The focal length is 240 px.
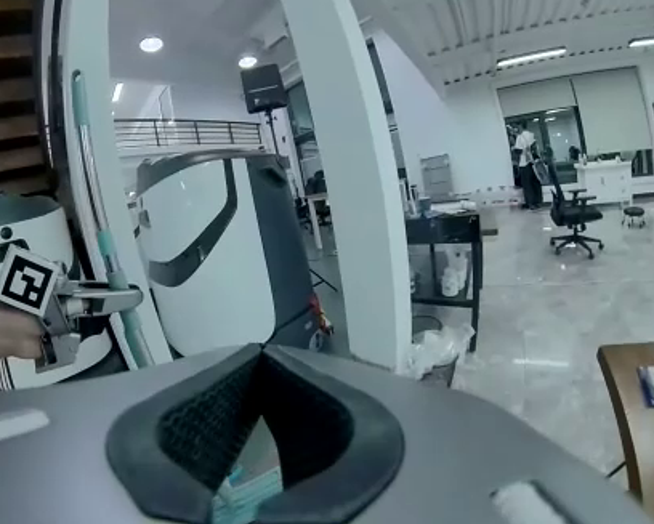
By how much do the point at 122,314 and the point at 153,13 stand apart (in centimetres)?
606.0

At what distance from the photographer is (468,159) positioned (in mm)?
4953

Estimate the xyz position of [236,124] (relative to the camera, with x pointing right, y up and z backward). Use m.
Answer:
(-2.603, 4.160, -6.187)

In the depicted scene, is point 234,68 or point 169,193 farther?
point 234,68

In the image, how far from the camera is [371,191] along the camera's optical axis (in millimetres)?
894

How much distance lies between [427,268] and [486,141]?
4.566 m

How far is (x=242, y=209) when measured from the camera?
0.884 meters

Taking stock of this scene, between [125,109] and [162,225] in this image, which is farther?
[125,109]

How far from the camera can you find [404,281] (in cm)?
108.5

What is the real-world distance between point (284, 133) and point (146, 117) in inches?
166.82

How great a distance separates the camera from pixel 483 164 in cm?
484.2

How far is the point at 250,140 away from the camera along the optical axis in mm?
6706

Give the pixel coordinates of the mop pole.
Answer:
[92,196]

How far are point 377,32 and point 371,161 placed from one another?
658.9 centimetres

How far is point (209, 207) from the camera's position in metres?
0.786

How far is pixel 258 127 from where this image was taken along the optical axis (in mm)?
6781

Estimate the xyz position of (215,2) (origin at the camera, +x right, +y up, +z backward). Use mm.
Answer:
(-1915, 5180, -2829)

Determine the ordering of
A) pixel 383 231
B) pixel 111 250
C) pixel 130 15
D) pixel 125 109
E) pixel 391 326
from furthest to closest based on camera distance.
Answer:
1. pixel 125 109
2. pixel 130 15
3. pixel 391 326
4. pixel 383 231
5. pixel 111 250
